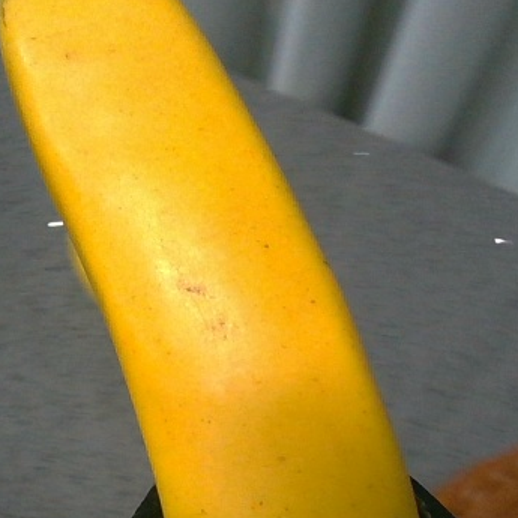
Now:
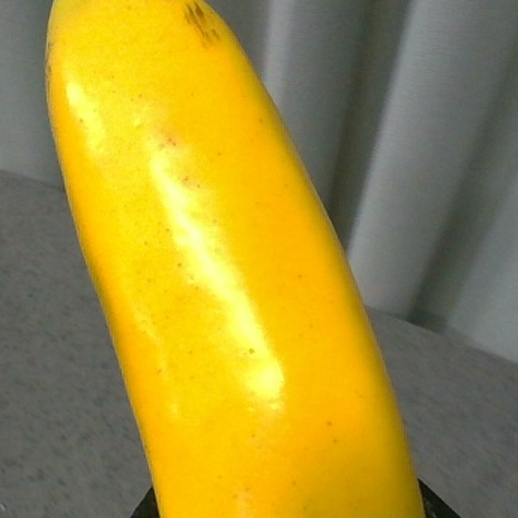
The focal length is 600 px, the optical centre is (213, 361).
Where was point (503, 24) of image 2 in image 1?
out of view
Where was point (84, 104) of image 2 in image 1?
moved
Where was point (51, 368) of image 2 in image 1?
hidden
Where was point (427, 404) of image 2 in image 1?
[452, 233]
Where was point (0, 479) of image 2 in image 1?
[16, 268]
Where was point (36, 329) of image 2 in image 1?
hidden
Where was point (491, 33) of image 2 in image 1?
out of view
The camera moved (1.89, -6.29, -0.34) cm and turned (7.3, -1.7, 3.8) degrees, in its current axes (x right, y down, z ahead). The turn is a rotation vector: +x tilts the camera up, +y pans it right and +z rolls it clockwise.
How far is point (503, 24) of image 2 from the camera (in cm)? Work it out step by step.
In image 1: out of view, so can't triangulate
Estimated depth ≈ 26.9 cm
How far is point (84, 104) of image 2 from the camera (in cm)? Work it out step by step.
In image 1: it moved, so can't triangulate
Estimated depth ≈ 8.1 cm
